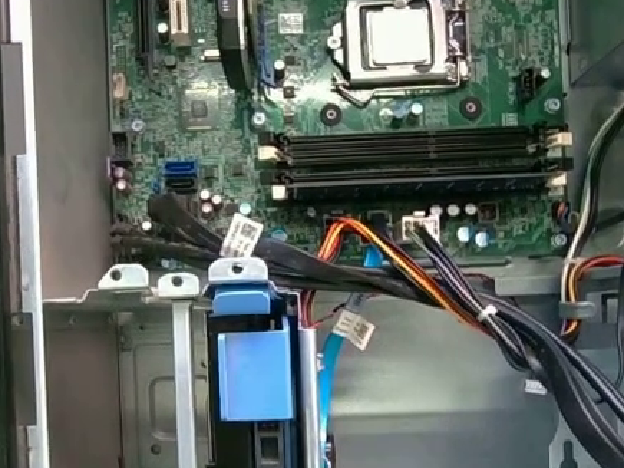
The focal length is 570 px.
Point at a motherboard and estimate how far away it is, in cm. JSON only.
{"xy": [293, 99], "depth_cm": 30.6}
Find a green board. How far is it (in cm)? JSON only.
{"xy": [512, 5], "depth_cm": 30.2}
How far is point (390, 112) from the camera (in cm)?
30.4
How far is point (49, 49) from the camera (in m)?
0.228
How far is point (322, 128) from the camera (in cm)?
30.6
